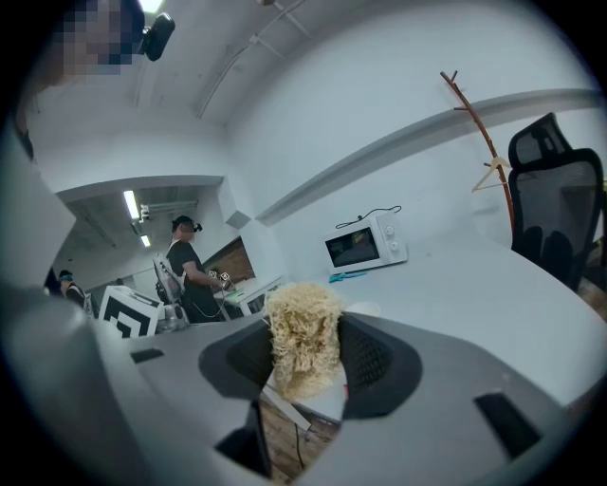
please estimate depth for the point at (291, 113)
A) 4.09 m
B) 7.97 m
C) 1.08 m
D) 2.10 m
C)

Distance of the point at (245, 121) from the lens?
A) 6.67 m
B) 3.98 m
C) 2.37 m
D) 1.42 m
D)

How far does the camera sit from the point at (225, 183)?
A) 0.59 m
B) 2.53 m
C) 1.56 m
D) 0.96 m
C)

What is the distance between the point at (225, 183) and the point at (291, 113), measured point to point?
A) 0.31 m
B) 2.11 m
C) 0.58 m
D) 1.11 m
D)

